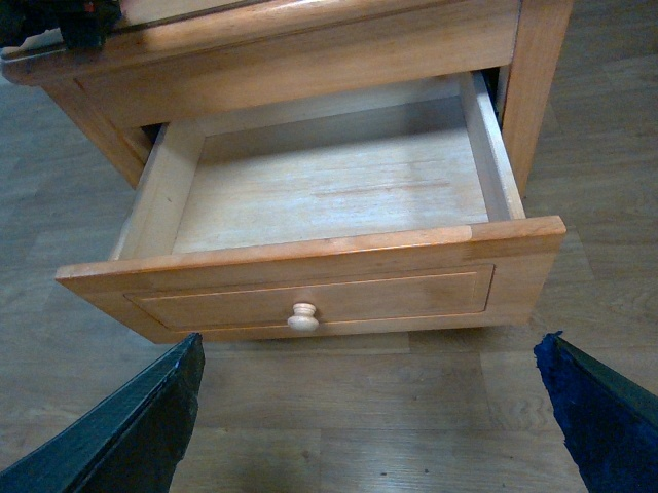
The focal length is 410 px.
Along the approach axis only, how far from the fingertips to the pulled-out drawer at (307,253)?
15.7 centimeters
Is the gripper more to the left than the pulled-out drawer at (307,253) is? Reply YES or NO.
NO
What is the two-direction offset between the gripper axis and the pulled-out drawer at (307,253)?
left 2.3 centimeters / down 6.6 centimeters
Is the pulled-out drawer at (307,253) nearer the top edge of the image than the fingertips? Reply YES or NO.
YES
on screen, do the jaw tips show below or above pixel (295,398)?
above
